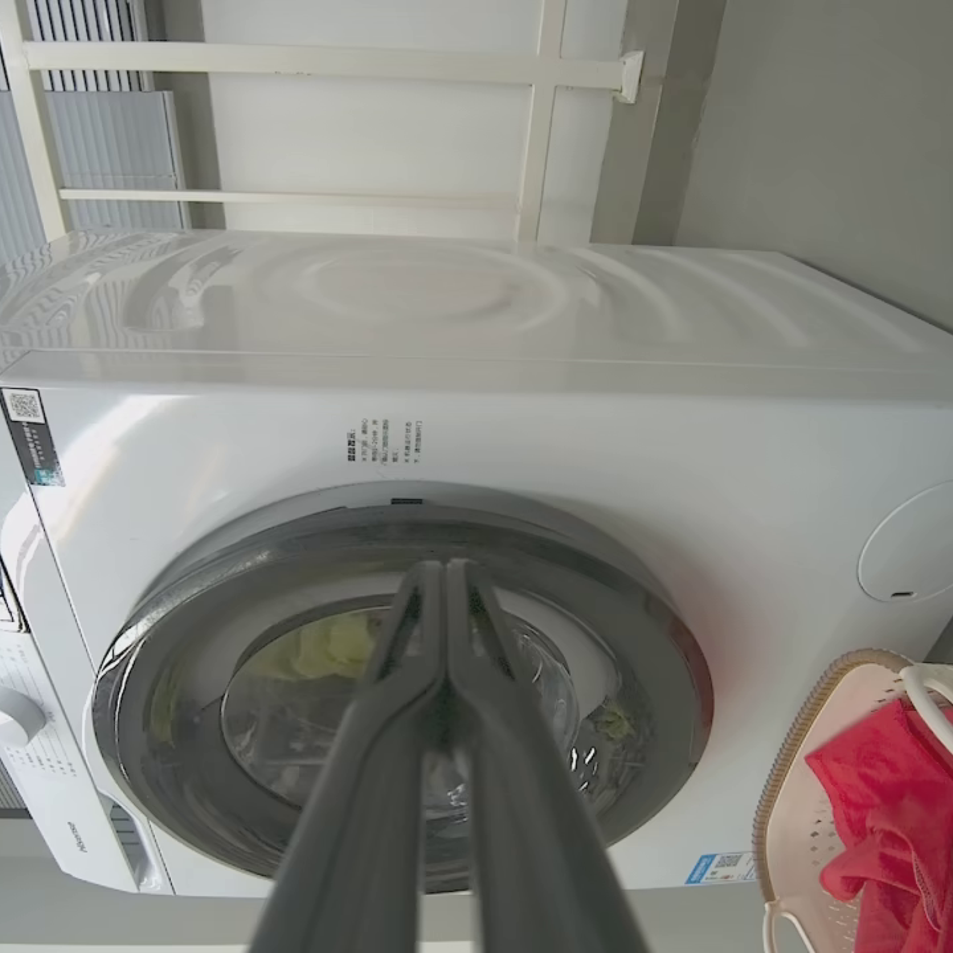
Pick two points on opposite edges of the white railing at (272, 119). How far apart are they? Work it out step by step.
Actual span ≈ 71.1 cm
Edges: (17, 119), (551, 119)
Apparent span = 551 - 17 = 534 px
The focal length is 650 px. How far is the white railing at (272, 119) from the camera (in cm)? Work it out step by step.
Depth = focal length × actual span / apparent span = 650 × 71.1 / 534 = 86.5 cm
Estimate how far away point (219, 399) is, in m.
0.352
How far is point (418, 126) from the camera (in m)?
0.957
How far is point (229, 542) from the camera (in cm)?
38.4
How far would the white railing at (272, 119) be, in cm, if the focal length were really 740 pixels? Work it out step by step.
Depth = focal length × actual span / apparent span = 740 × 71.1 / 534 = 98.5 cm
